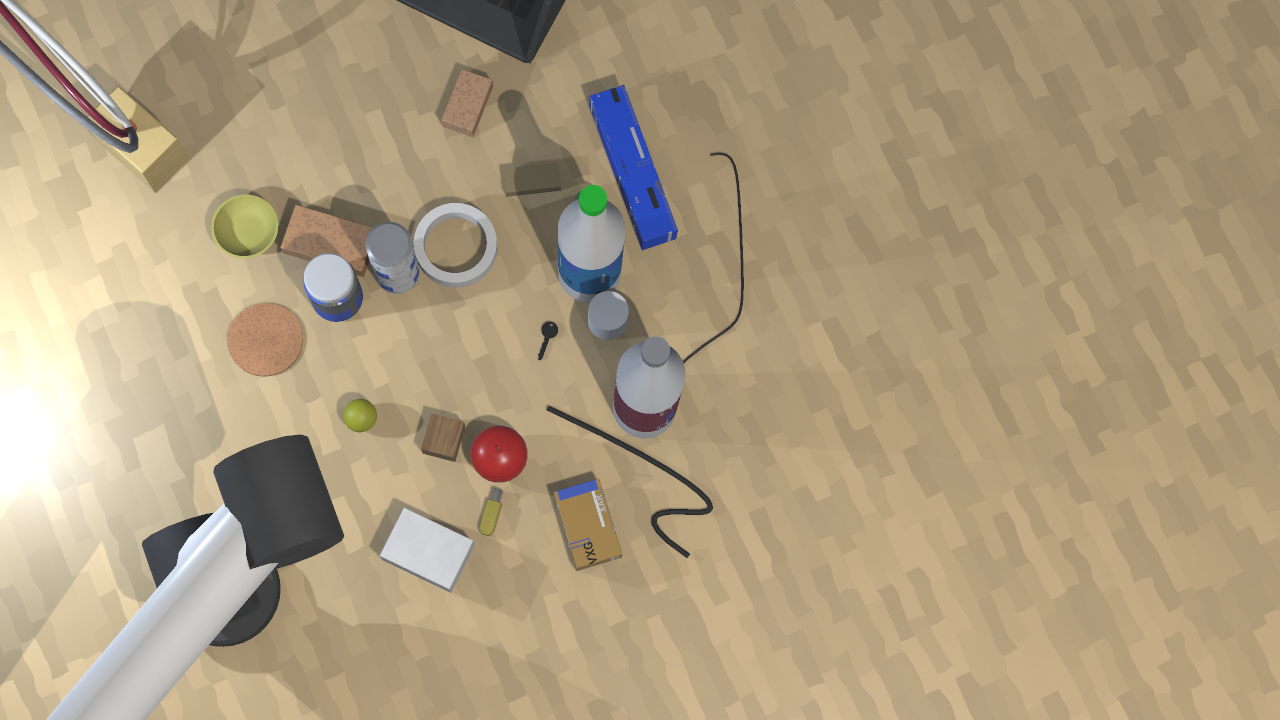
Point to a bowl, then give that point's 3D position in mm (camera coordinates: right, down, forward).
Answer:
[244, 226], at (-478, -161, 2468)

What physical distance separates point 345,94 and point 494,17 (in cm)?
20.7

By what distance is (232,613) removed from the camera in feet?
6.592

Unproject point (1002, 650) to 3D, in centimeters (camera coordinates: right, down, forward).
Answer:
(42.5, 34.0, 239.2)

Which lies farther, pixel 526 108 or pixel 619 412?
pixel 526 108

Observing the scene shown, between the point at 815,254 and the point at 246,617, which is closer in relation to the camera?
the point at 246,617

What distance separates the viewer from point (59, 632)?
235.6 centimetres

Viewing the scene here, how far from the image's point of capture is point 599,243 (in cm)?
226.2

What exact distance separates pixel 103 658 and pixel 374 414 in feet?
1.657

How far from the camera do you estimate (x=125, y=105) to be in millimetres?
2414

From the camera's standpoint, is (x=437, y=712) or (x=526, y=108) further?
(x=526, y=108)

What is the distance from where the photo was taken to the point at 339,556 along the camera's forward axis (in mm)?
2388

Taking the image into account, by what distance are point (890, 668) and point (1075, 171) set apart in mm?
658

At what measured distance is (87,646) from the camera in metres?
2.354

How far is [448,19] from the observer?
8.293ft

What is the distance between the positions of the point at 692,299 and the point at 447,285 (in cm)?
29.6

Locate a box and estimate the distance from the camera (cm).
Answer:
(467, 103), 249.0 cm

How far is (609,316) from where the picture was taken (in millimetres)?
2413

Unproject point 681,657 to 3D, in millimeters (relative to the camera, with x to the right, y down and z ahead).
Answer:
(48, 346, 2377)
